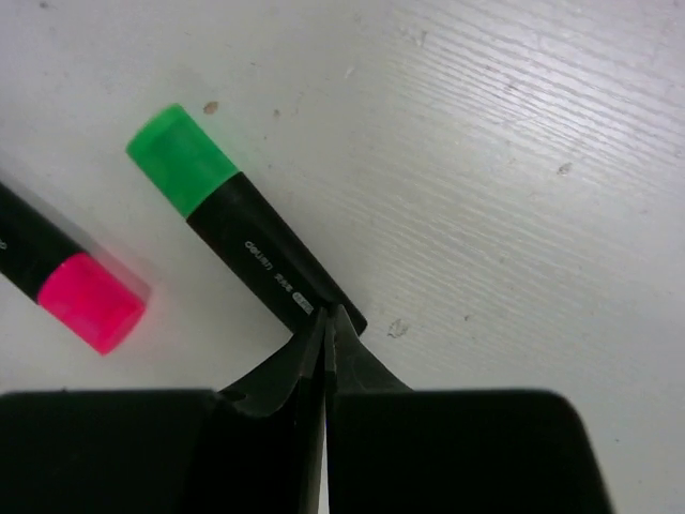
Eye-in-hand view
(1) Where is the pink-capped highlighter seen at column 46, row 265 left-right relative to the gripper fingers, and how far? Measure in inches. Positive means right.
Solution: -4.1
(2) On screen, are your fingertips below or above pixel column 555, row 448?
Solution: above
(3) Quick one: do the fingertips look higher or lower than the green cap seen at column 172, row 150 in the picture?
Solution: lower
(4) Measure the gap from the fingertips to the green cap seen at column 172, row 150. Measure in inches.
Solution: 3.1
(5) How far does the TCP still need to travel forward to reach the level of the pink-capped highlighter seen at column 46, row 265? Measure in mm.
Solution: 17
